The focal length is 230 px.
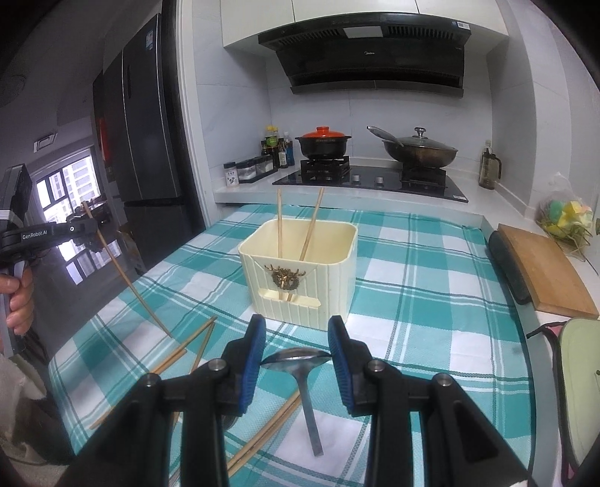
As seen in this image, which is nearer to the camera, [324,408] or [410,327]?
[324,408]

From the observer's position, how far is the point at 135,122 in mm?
877

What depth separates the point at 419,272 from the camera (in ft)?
1.395

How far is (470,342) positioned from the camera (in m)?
0.258

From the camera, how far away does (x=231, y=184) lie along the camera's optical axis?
953 mm

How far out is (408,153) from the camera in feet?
2.381

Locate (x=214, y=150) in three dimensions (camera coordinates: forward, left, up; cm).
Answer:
(89.8, 36.4, 40.9)

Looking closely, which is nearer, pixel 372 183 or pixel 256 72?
pixel 372 183

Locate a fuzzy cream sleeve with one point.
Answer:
(12, 390)

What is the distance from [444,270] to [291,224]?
0.332 meters

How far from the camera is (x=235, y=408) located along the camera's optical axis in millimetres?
58

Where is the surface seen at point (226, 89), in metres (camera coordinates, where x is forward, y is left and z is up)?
(0.870, 0.338, 0.728)

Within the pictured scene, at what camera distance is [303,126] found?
120.0cm

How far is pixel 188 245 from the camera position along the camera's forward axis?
2.089 feet

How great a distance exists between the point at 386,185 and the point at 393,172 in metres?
0.274

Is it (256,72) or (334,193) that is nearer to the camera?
(334,193)

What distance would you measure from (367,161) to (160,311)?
1.144 meters

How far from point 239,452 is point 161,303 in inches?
13.62
